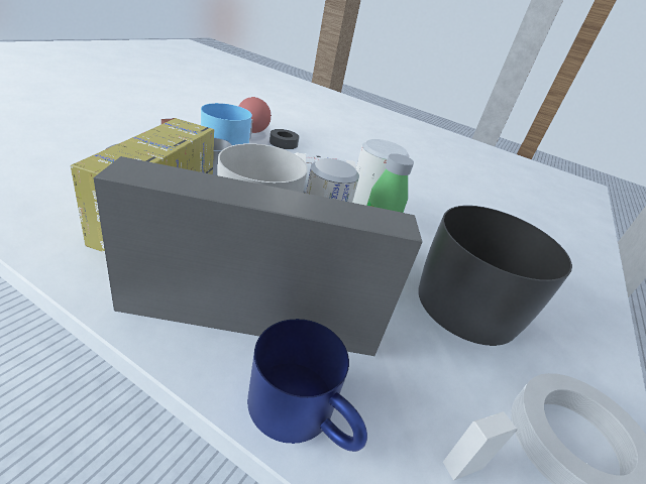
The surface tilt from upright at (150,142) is 90 degrees.
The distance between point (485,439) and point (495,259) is 0.287 m.
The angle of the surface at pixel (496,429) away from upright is 89 degrees.
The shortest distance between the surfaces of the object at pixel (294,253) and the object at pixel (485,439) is 0.107 m.
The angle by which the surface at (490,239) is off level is 88 degrees.
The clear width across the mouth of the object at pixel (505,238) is 0.136 m.
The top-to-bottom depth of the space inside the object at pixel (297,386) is 0.058 m.
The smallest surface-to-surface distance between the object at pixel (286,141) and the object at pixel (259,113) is 0.014 m.
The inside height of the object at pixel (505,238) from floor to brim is 0.098 m.
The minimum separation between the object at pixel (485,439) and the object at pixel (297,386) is 0.073 m.
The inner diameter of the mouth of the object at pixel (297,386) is 0.070 m.
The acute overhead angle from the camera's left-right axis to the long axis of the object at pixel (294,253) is 3 degrees.
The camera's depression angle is 34 degrees.
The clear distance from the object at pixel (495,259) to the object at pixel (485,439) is 0.124 m.
